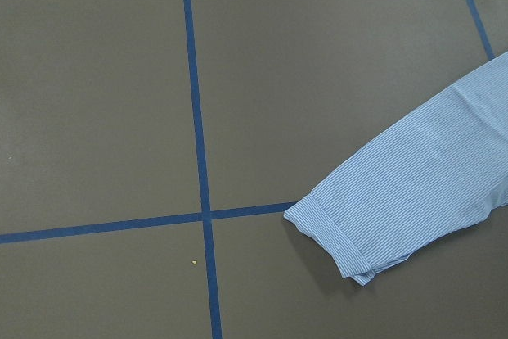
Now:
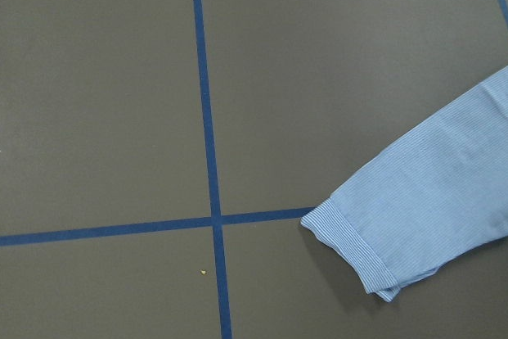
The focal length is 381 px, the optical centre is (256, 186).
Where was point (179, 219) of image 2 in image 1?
[172, 215]
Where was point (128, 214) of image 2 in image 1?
[125, 211]
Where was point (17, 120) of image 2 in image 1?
[26, 129]
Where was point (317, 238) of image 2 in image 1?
[298, 229]
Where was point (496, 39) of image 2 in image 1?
[466, 43]
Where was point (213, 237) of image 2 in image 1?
[203, 231]
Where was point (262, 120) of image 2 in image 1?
[248, 124]
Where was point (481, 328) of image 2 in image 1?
[453, 311]
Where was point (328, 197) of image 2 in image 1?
[309, 193]
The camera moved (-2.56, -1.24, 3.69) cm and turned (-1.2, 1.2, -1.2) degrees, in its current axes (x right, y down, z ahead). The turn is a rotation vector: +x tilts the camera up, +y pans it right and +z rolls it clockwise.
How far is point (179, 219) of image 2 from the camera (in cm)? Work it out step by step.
In image 1: (172, 215)
Lens distortion: small
Without the rotation = (172, 215) rotated by (1.2, -1.2, 1.2) degrees = (163, 205)
Parallax in x = 163 − 179 = -16 px
Pixels from centre = 163 − 256 = -93 px
Depth = (focal length × move right − pixels from centre × move ahead) / parallax = (381 × (-2.56) − (-93) × 3.69) / (-16) = (-975.36 − (-343.17)) / (-16) = -632.19 / (-16) = 39.5 cm
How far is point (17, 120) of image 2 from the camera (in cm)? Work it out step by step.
In image 1: (26, 129)
Lens distortion: small
Without the rotation = (26, 129) rotated by (1.2, -1.2, 1.2) degrees = (15, 115)
Parallax in y = 115 − 120 = -5 px, too small to triangulate
Depth ≈ 41.1 cm
